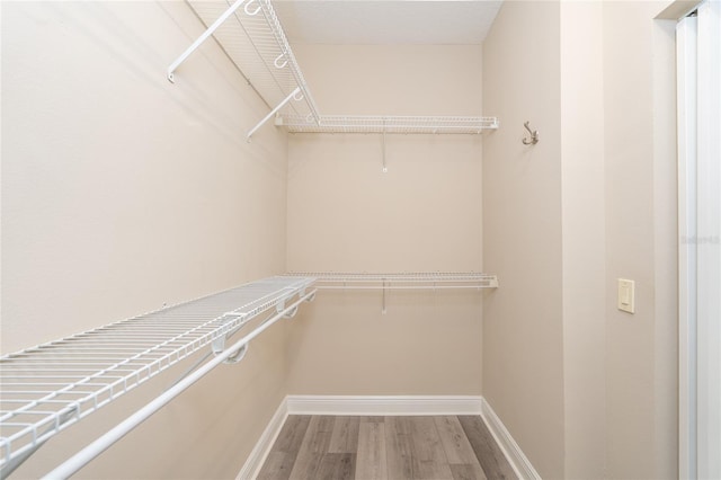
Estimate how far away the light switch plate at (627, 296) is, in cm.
111.6
